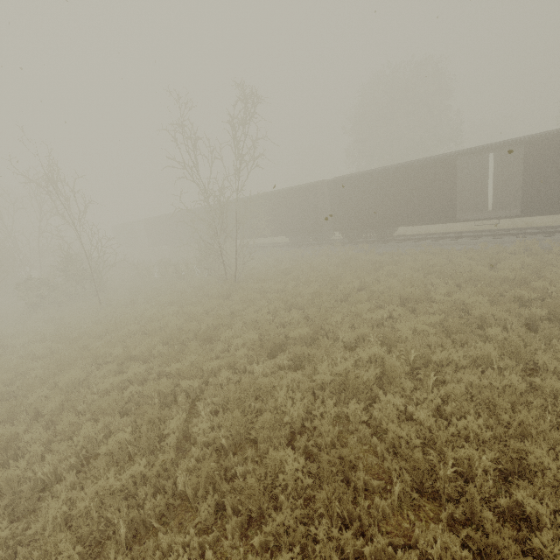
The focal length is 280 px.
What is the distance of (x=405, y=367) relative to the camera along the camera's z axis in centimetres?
655

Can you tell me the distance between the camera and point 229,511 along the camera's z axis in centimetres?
412

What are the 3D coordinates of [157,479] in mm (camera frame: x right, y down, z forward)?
(-2056, 3344, 4684)

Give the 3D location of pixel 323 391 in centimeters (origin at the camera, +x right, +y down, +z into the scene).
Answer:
(96, 248, 623)

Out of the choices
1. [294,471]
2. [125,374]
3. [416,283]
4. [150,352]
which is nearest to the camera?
[294,471]

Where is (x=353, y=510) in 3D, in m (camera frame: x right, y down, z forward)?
(1.00, 3.11, 3.77)

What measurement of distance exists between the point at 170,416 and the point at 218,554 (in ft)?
9.82

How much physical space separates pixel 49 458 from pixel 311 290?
9.79m

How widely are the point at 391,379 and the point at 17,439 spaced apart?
8.18 meters

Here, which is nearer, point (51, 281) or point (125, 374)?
point (125, 374)

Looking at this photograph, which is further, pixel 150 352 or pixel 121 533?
pixel 150 352

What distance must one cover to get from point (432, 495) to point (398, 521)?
667 millimetres

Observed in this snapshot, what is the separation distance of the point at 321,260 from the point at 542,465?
14134mm

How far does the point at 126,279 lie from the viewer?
2333 cm

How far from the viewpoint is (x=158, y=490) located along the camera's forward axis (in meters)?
4.81

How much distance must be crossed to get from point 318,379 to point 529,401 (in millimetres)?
3849

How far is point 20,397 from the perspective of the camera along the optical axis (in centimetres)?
803

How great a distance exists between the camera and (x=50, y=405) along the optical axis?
6.93 meters

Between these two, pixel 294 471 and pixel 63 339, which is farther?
pixel 63 339

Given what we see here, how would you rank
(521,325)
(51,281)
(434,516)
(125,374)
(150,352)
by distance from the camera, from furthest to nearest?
(51,281)
(150,352)
(125,374)
(521,325)
(434,516)

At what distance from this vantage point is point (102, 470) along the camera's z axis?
15.7 ft

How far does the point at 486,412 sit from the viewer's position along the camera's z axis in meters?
4.89

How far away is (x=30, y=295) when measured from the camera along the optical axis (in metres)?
17.2
